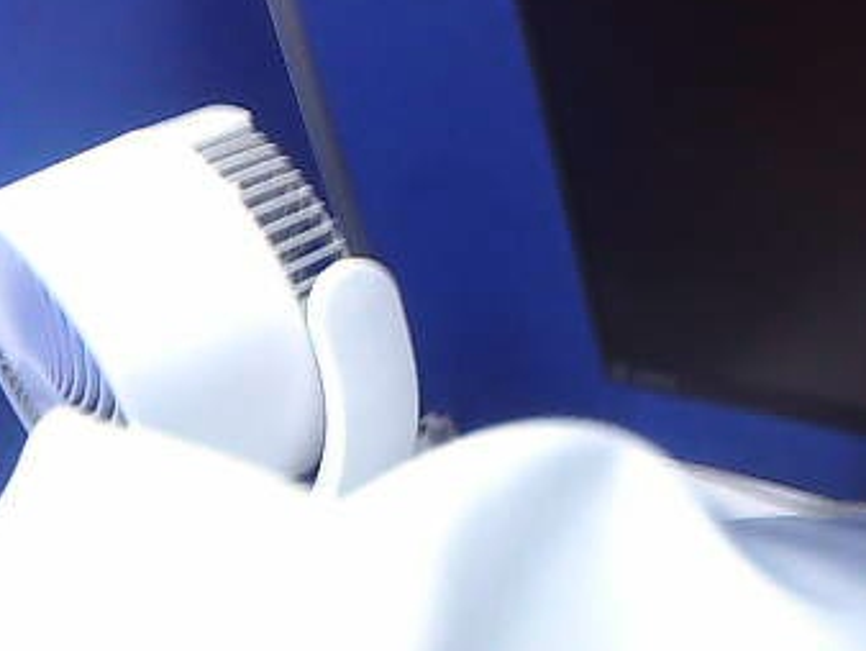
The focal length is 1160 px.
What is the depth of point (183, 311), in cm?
53.3
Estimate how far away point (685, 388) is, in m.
0.453
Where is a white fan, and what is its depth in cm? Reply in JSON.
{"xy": [167, 283], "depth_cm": 53.5}
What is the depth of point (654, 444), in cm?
69.0
